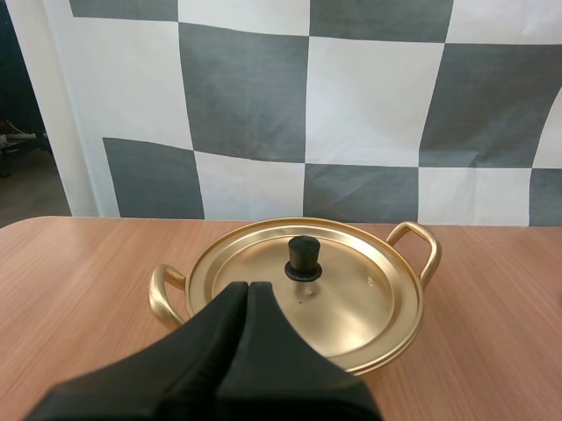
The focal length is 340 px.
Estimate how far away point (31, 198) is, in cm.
214.0
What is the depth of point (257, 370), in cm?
6.0
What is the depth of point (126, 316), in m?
0.311
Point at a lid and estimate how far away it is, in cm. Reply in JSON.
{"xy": [354, 302], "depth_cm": 23.5}
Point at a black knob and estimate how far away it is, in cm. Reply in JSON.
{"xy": [303, 267], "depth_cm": 24.3}
